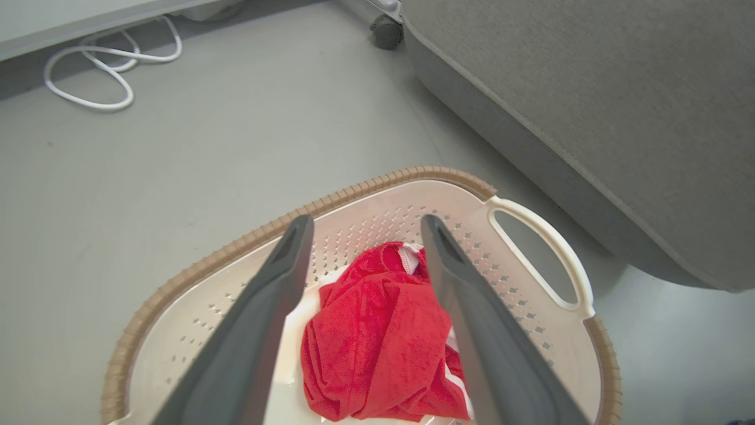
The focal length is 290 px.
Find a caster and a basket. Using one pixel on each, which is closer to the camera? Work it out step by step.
Caster: pixel (386, 28), depth ~ 53.8 cm
Basket: pixel (368, 216), depth ~ 26.2 cm
Comparison: 26.2 < 53.8
Closer: basket
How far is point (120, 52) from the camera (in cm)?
42.1
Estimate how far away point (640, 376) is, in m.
0.367
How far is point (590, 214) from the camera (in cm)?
34.3
